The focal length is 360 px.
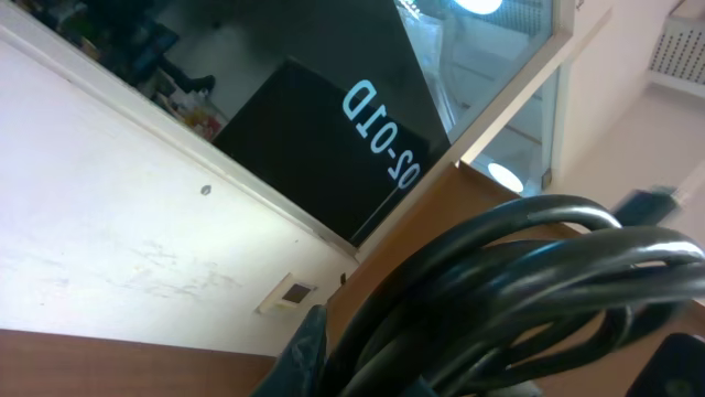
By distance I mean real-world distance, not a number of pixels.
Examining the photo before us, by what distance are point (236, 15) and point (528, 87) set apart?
92.3cm

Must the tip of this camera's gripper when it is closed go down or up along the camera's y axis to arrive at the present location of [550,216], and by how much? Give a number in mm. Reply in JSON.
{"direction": "up", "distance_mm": 29}

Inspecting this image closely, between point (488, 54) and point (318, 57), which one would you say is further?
point (488, 54)

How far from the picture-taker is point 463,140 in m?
1.102

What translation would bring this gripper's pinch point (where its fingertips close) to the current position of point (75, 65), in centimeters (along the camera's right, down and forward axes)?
(-33.2, -19.4, 32.9)

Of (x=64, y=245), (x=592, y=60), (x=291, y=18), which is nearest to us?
(x=64, y=245)

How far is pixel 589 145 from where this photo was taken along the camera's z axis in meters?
1.901

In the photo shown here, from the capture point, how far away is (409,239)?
1.048 meters

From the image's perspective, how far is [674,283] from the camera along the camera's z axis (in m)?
0.076

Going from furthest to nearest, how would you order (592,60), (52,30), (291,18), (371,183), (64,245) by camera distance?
(592,60) > (371,183) > (291,18) > (64,245) > (52,30)

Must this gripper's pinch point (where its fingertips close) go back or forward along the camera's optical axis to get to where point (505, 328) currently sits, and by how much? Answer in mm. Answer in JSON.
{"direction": "back", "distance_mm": 25}

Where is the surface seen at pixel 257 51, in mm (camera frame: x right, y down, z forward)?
(-157, -242, 582)

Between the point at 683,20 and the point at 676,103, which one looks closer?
the point at 683,20

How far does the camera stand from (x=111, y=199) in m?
0.519

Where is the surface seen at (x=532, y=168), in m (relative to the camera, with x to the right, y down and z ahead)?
(0.901, -0.156, 1.788)

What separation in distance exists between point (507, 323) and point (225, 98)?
23.88 inches

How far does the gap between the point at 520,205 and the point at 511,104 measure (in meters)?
1.147

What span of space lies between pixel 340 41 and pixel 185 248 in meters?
0.478

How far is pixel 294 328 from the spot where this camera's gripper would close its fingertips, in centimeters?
101.0

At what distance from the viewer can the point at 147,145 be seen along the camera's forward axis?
0.511m

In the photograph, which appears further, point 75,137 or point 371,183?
point 371,183

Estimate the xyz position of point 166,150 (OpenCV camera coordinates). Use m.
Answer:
(-0.279, -0.073, 0.533)

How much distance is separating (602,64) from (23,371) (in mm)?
1865

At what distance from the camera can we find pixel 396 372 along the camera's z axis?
0.206ft

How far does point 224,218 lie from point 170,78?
25.9 cm

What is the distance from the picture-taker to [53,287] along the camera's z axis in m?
0.534

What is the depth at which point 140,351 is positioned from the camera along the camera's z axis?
2.236 ft
